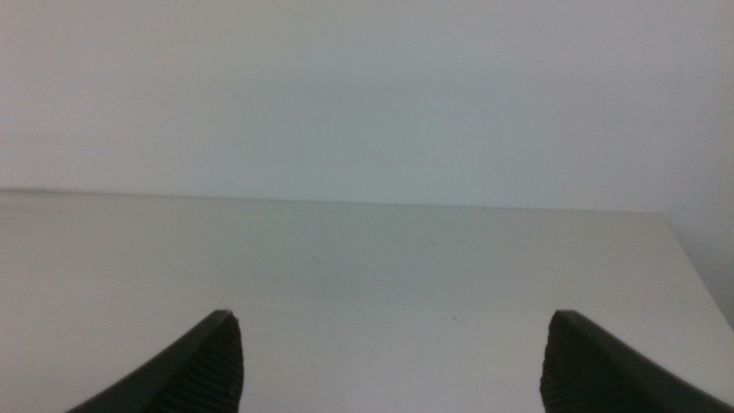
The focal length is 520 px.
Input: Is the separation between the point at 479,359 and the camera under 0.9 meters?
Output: Yes
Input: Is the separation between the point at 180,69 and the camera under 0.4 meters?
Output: No
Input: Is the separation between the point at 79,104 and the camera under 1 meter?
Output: Yes
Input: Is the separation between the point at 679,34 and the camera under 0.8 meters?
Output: Yes
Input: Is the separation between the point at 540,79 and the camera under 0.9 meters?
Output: Yes
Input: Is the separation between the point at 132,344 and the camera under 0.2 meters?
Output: No
